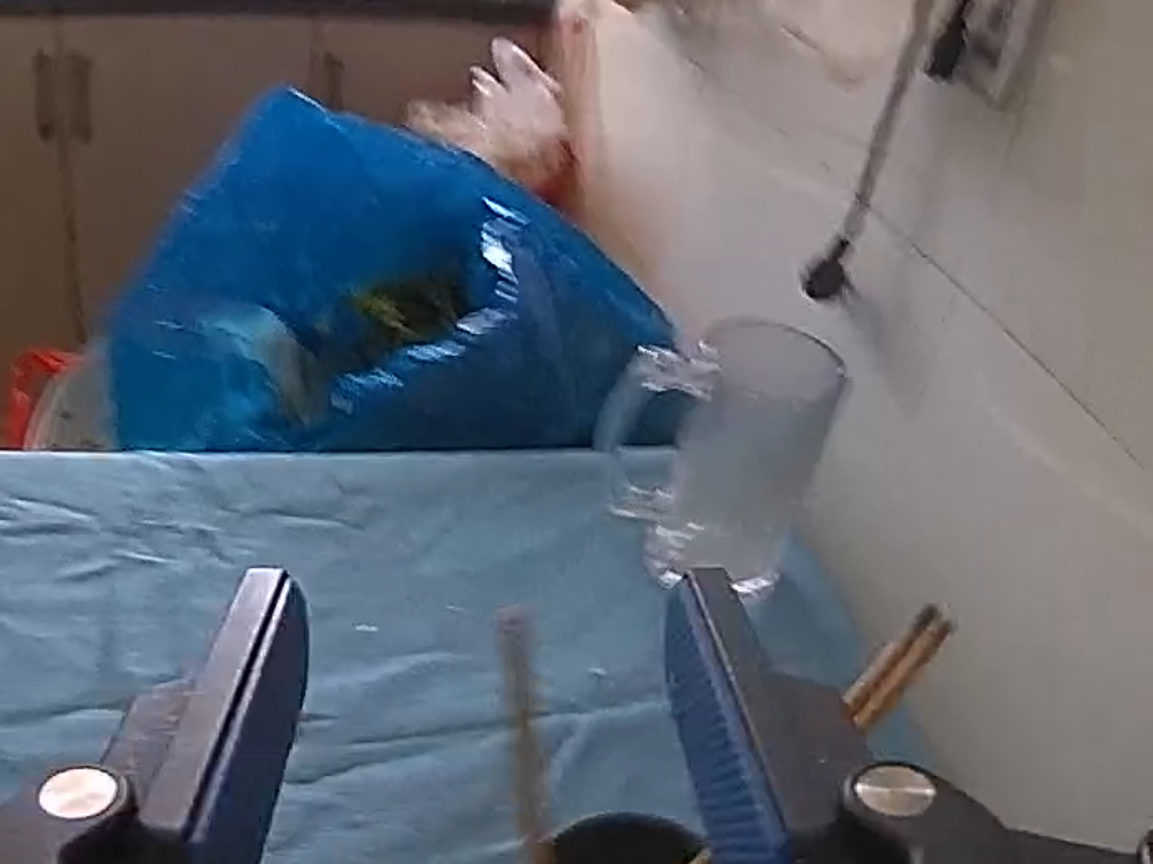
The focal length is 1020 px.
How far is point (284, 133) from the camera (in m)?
0.801
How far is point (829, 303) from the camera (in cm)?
76.6
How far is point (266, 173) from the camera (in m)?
0.802
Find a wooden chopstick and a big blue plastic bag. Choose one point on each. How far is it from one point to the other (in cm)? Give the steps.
Wooden chopstick: at (881, 687), depth: about 29.9 cm
Big blue plastic bag: at (309, 215), depth: about 84.0 cm
Gap in the image plane: about 34.8 cm
Depth gap = 84.0 - 29.9 = 54.1 cm
Distance = sqrt(gap in the image plane^2 + depth gap^2) = sqrt(34.8^2 + 54.1^2) = 64.3 cm
